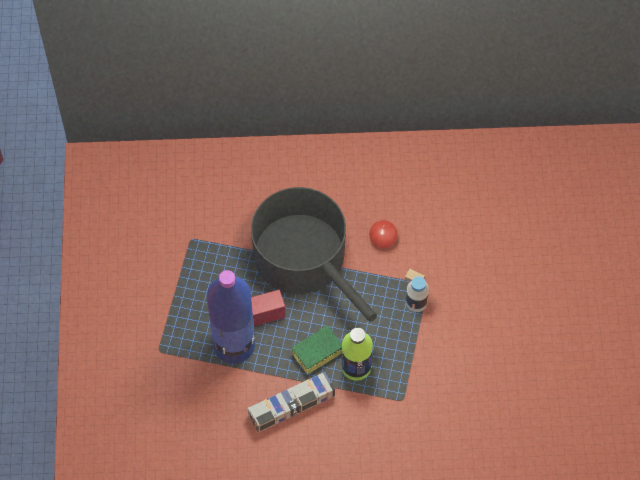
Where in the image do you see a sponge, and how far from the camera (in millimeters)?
(317, 349), 3645 millimeters

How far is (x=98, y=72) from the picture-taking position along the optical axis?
3793mm

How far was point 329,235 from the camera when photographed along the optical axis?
3802 millimetres

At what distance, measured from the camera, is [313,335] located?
366.0 centimetres

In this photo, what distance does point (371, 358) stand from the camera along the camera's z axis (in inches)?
141.82

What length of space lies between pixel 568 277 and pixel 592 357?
0.191 m

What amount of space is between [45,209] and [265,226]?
1282 millimetres

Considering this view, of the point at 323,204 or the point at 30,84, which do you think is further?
the point at 30,84

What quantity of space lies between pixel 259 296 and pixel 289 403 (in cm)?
24.3

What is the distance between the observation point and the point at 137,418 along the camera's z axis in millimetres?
3608

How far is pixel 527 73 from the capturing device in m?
3.864

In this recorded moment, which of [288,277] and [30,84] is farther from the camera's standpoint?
[30,84]

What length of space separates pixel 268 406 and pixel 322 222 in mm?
459

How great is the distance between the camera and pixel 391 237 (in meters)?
3.753

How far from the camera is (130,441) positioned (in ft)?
11.761

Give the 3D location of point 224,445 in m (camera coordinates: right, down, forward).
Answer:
(-0.194, 0.418, 3.580)

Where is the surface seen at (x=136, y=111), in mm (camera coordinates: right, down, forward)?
(-410, -287, 3937)
